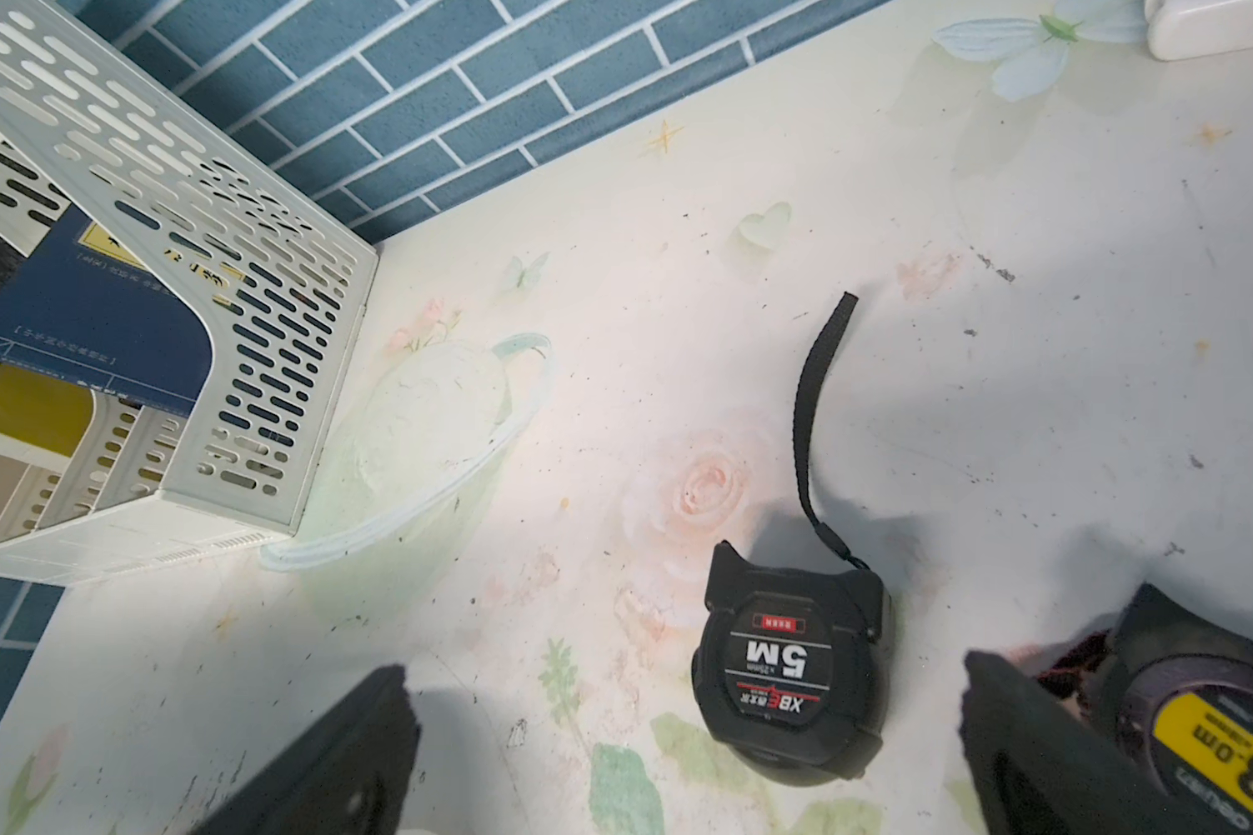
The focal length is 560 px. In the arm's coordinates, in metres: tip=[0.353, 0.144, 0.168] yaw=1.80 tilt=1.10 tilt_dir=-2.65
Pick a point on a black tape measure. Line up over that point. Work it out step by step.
Black tape measure: at (789, 661)
Spot straight below the gripper: (837, 718)
Offset right in the image ≈ -0.015 m
Offset up in the image ≈ 0.017 m
Image right, in the arm's axes = (cos(yaw), sin(yaw)) = (cos(1.80), sin(1.80)) = (-0.227, 0.974)
Image up, in the arm's axes = (-sin(yaw), cos(yaw)) = (-0.974, -0.227)
Move = offset right × image right + offset up × image up = -0.015 × (-0.227, 0.974) + 0.017 × (-0.974, -0.227) = (-0.013, -0.018) m
New position = tip + move = (0.353, 0.144) + (-0.013, -0.018) = (0.340, 0.126) m
Length of the move = √((-0.013)² + (-0.018)²) = 0.022 m
Already lined up (within 0.02 m)? 0.022 ≥ 0.02, so no
